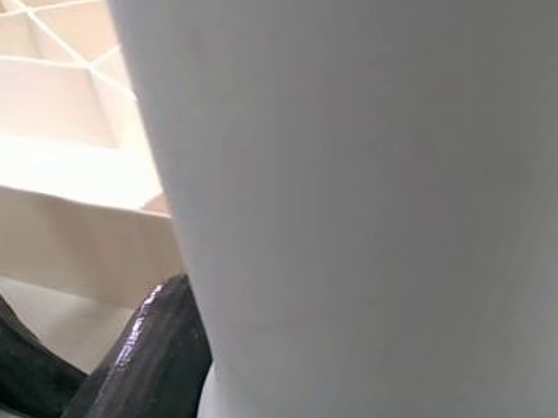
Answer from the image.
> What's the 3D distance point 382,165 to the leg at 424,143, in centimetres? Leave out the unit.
0.4
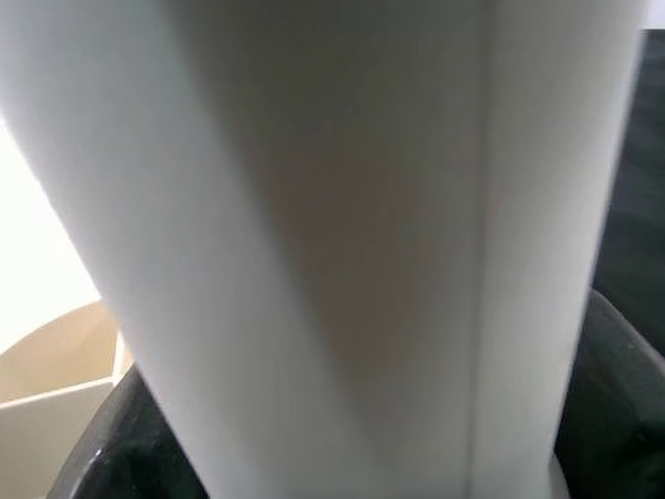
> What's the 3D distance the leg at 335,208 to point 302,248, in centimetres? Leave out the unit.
0.5
